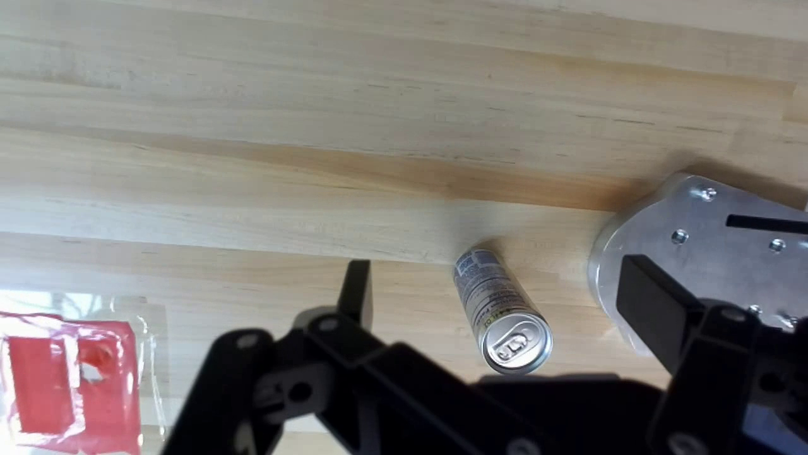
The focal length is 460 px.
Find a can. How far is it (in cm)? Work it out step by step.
Position in the image: (494, 299)
Edge pixels: (472, 330), (525, 292)
Span in the image = √((525 − 472)² + (330 − 292)²) = 65 px
Real span ≈ 5.3 cm
Distance from the camera = focal length × real span ÷ span in the image = 460 × 5.3 ÷ 65 = 37.5 cm
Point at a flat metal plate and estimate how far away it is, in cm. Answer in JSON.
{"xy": [716, 262], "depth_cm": 44.9}
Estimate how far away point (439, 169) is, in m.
0.43
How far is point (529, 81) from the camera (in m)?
0.41
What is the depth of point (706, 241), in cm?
44.3
